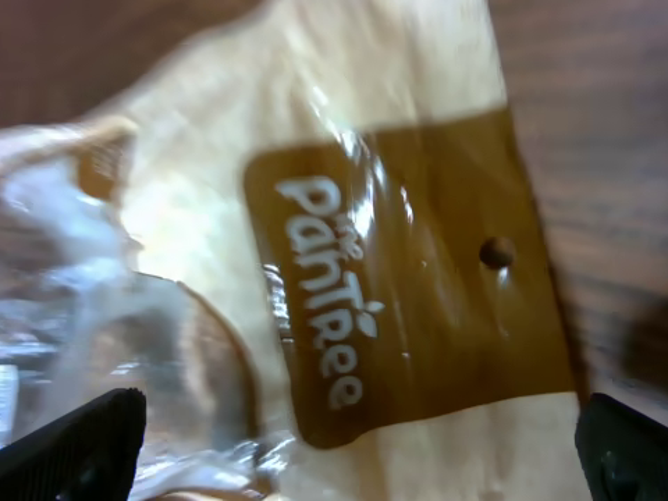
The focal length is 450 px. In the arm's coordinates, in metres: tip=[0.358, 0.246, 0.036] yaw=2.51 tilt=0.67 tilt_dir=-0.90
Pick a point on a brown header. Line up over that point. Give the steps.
Brown header: at (388, 294)
Spot straight below the gripper: (436, 356)
Error right in the picture ≈ -0.013 m
Error up in the picture ≈ 0.015 m
Picture right, in the arm's axes = (cos(yaw), sin(yaw)) = (cos(2.51), sin(2.51)) = (-0.807, 0.590)
Picture up, in the arm's axes = (-sin(yaw), cos(yaw)) = (-0.590, -0.807)
Move = error right × picture right + error up × picture up = -0.013 × (-0.807, 0.590) + 0.015 × (-0.590, -0.807) = (0.002, -0.020) m
New position = tip + move = (0.358, 0.246) + (0.002, -0.020) = (0.360, 0.226) m
Length of the move = √(0.002² + (-0.020)²) = 0.02010 m
Lined up to begin with (within 0.02 m)? 0.02010 ≥ 0.02, so no
